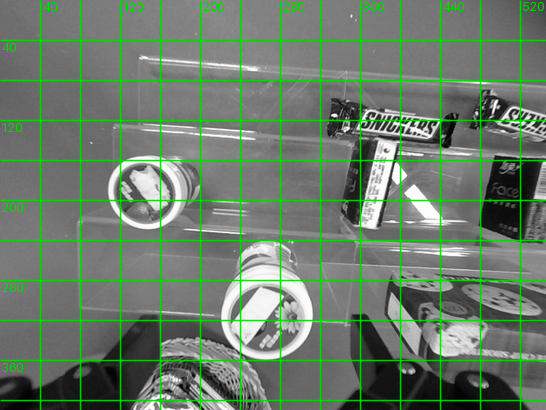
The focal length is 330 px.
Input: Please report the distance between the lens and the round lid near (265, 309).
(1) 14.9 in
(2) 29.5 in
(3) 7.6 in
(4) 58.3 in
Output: 3
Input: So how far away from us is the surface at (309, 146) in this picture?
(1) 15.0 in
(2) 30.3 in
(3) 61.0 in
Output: 1
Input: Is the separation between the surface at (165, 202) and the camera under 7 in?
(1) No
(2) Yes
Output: 1
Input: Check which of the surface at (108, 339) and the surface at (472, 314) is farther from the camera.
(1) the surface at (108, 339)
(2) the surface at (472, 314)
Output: 1
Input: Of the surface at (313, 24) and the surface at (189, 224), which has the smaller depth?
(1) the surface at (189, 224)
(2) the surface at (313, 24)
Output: 1
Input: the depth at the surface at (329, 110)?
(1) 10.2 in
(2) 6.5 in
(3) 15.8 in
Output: 3
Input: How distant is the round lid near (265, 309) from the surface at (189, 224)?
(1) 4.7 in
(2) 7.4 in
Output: 1
